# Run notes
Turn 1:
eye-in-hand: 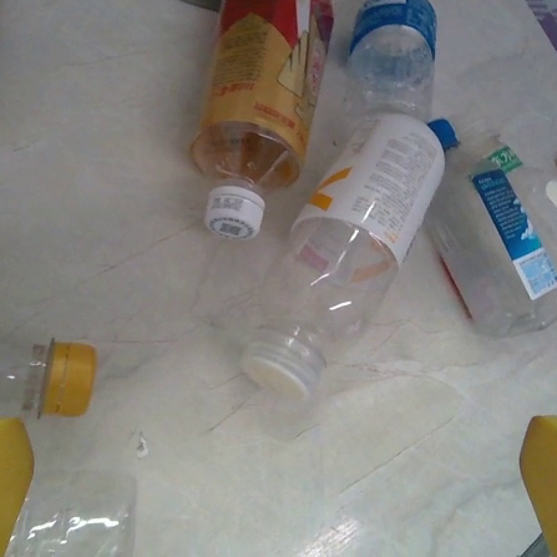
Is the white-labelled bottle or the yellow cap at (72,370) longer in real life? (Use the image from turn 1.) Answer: The white-labelled bottle
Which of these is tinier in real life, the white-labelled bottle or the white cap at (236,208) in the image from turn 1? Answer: The white cap
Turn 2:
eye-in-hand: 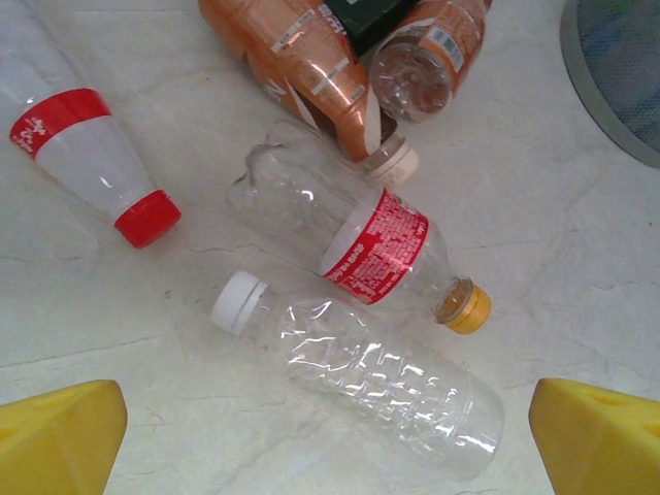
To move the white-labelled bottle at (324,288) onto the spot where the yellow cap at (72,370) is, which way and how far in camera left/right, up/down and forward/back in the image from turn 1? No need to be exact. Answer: Left 11cm, down 3cm, back 6cm
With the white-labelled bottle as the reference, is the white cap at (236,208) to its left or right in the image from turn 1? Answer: Left
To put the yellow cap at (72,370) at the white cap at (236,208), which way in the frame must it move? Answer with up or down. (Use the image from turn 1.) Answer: Up
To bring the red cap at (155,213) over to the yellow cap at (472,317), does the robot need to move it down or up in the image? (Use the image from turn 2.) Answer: Down
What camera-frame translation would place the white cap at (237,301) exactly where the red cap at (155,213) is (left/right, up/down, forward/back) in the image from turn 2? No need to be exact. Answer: Left 4cm, up 4cm, forward 0cm
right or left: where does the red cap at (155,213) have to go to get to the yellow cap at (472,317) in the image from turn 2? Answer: Right
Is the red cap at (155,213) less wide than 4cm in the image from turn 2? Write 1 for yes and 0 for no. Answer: 1
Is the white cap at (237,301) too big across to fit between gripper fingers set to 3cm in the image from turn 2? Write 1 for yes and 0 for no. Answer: 0
